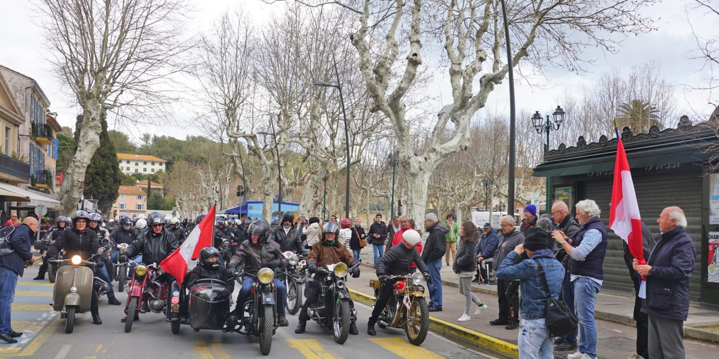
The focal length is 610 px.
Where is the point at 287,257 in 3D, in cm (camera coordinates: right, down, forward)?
(-103, 113, 876)

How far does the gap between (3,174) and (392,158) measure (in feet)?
73.5

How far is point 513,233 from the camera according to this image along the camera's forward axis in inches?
365

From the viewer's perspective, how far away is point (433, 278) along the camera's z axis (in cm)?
1085

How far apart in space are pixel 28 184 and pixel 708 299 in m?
37.2

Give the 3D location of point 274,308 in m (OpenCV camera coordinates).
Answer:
(-1.08, 1.63, 7.72)

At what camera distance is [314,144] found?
32844 millimetres

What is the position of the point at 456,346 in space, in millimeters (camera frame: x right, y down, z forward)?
(1371, 2351, 8562)

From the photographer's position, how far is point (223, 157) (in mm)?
67938

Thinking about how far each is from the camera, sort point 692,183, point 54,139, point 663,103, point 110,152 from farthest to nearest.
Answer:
point 110,152, point 54,139, point 663,103, point 692,183

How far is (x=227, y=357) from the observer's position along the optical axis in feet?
24.2

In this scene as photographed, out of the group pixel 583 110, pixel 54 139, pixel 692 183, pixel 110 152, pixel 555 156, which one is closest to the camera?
pixel 692 183

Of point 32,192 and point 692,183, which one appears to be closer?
point 692,183

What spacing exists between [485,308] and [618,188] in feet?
17.7

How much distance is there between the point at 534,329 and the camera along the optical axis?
5355 mm

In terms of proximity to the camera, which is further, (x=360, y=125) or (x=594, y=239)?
(x=360, y=125)

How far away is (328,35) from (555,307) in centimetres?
2867

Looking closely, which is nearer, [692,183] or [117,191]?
[692,183]

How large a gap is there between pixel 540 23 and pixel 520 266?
13.5 metres

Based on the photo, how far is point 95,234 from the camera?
932cm

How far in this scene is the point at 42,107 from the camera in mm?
46031

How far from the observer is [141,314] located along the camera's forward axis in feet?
33.8

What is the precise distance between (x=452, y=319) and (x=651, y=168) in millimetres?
5365
